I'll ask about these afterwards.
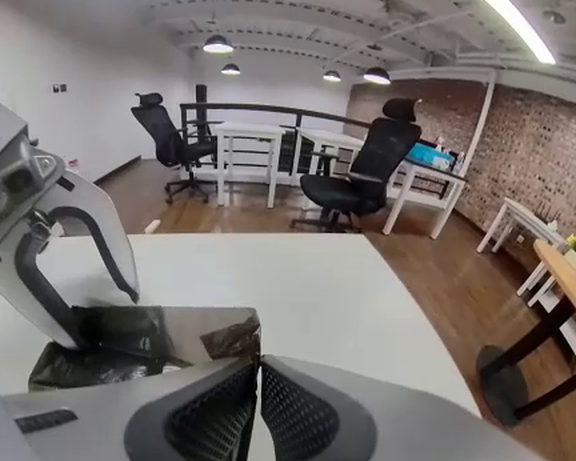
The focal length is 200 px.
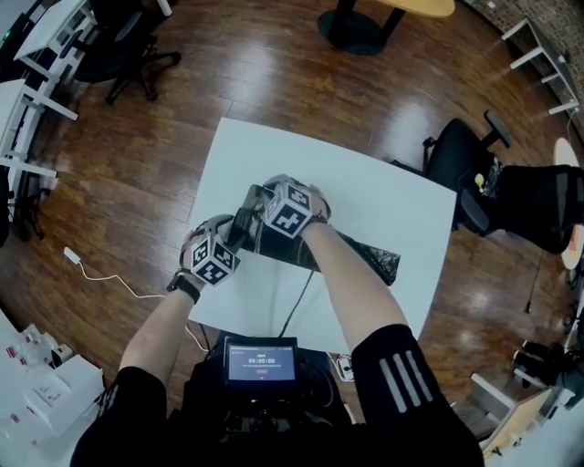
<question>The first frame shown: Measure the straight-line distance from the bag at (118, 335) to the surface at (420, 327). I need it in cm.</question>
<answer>28.1</answer>
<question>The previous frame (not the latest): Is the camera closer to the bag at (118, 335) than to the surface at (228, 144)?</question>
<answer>yes</answer>
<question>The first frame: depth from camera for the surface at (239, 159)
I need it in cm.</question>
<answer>264.4</answer>
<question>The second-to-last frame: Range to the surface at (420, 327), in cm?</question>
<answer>18.2</answer>
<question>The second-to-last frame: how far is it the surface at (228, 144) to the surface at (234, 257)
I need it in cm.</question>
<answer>247.7</answer>
